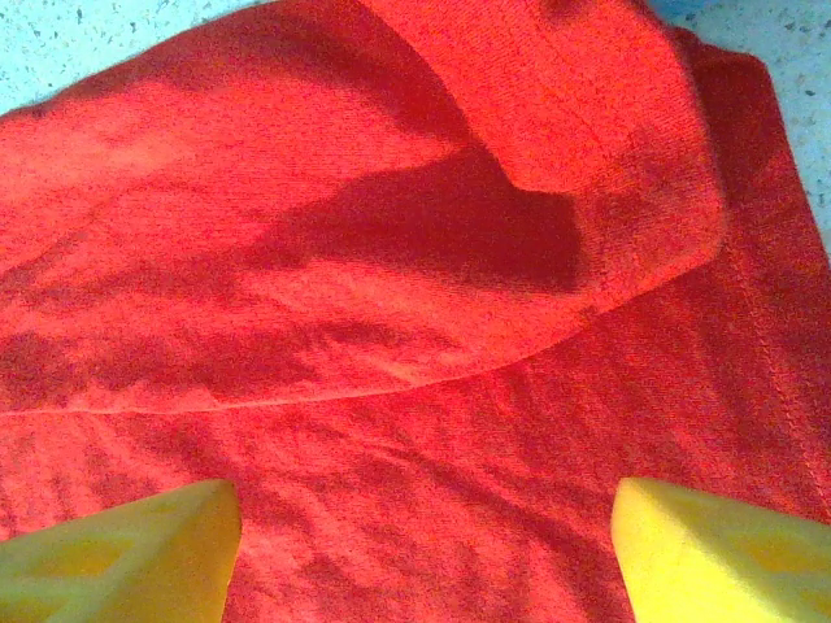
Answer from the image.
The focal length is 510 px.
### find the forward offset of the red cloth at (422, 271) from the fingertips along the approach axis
The red cloth at (422, 271) is 54 mm ahead.

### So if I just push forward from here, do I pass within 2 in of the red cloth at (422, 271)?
yes

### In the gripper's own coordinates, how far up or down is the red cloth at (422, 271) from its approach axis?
The gripper should go 25 mm up.

